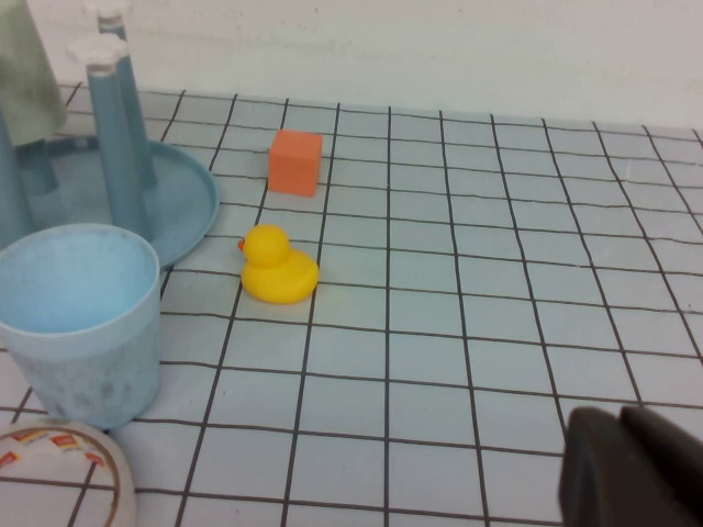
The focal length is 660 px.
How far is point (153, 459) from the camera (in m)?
0.308
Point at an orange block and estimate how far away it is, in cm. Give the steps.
Pixel: (296, 161)
Endpoints: (290, 195), (298, 130)
Span in pixels = √((298 − 290)² + (195 − 130)²) = 65 px
Actual span ≈ 4.6 cm
Depth = focal length × actual span ÷ span in pixels = 660 × 4.6 ÷ 65 = 46.7 cm
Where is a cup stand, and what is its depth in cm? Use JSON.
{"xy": [165, 199], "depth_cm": 45.0}
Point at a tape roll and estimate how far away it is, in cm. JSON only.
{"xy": [60, 466], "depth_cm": 30.1}
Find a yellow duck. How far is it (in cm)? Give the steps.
Pixel: (277, 266)
Endpoints: (244, 240), (303, 299)
Span in pixels = √((303 − 244)² + (299 − 240)²) = 83 px
Actual span ≈ 5.0 cm
Depth = focal length × actual span ÷ span in pixels = 660 × 5.0 ÷ 83 = 39.8 cm
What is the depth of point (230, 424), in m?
0.325
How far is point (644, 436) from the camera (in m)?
0.099
